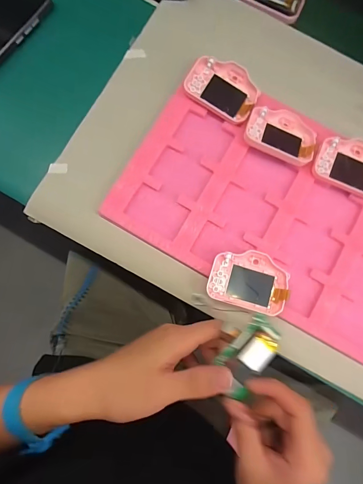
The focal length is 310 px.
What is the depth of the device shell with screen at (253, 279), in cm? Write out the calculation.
Opposite edges: (211, 269), (288, 294)
Real span ~ 8.9 cm
Span in the image = sqrt((288 - 211)**2 + (294 - 269)**2) = 81 px
Depth = focal length * real span / span in the image = 310 * 8.9 / 81 = 34.1 cm
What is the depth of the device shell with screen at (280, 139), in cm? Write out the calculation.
Opposite edges: (248, 118), (315, 148)
Real span ~ 8.7 cm
Span in the image = sqrt((315 - 248)**2 + (148 - 118)**2) = 73 px
Depth = focal length * real span / span in the image = 310 * 8.7 / 73 = 36.9 cm
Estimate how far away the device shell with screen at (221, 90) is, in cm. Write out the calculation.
Opposite edges: (191, 67), (254, 106)
Real span ~ 8.8 cm
Span in the image = sqrt((254 - 191)**2 + (106 - 67)**2) = 74 px
Depth = focal length * real span / span in the image = 310 * 8.8 / 74 = 36.9 cm
